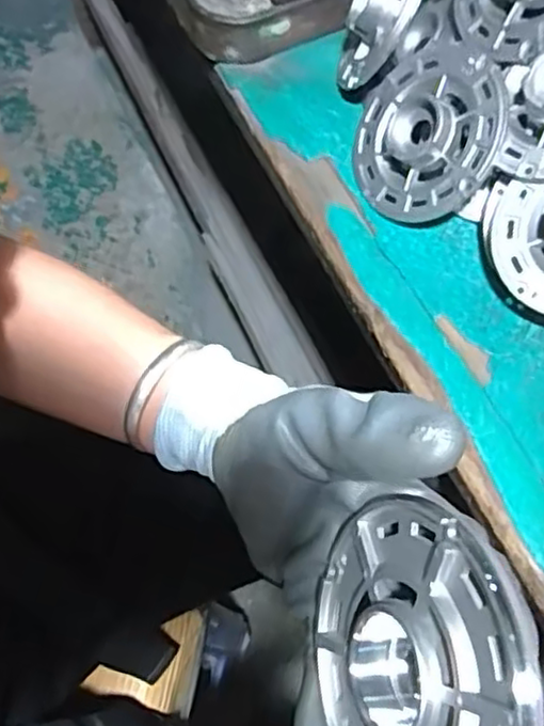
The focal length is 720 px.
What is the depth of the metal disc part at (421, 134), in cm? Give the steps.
Endpoints: (431, 44), (430, 225)
Real size ≈ 12.1 cm
Size in pixels = √((431 − 430)² + (225 − 44)²) = 181 px
Depth = focal length × real size ÷ size in pixels = 720 × 12.1 ÷ 181 = 48.1 cm
